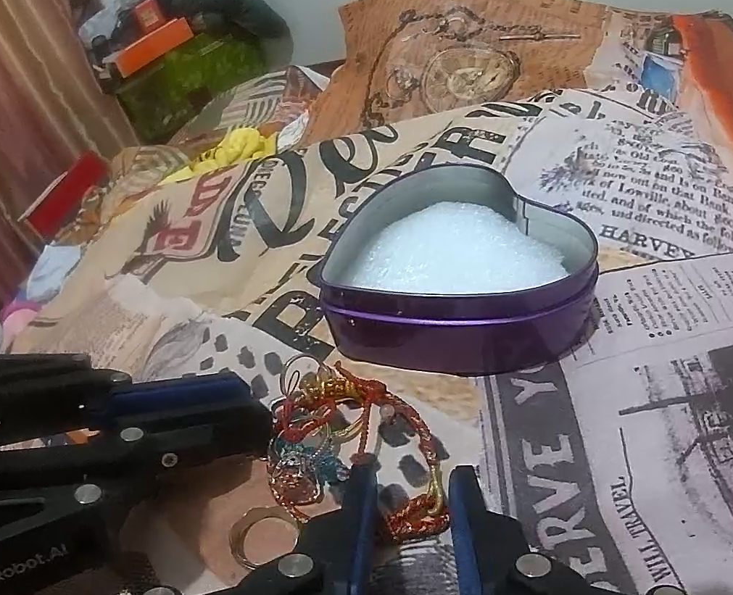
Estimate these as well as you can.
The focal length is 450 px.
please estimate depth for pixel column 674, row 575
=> ~2.8 in.
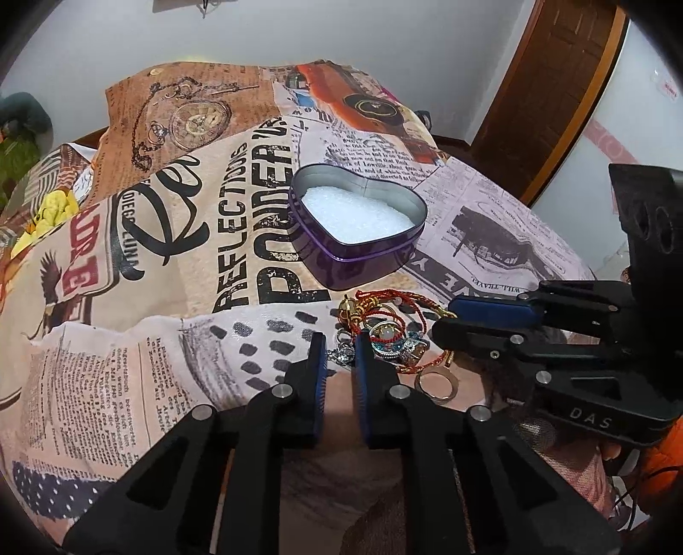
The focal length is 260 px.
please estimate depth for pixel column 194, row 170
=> ~9.4 in.
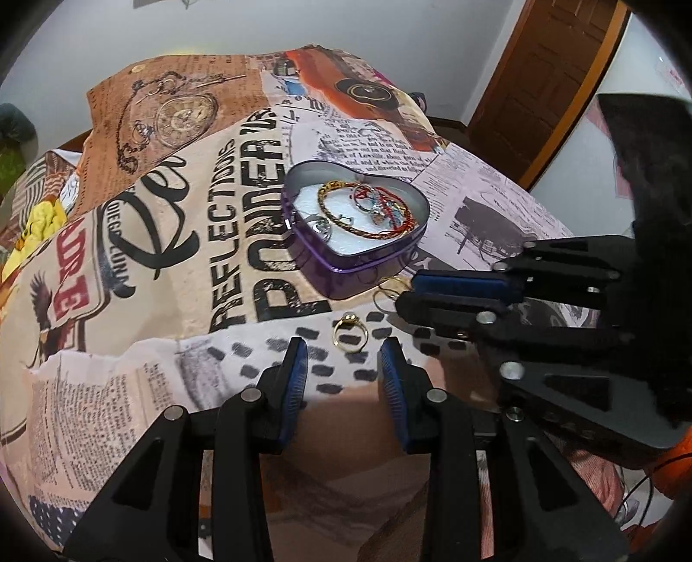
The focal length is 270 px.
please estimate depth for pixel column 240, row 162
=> ~8.0 in.
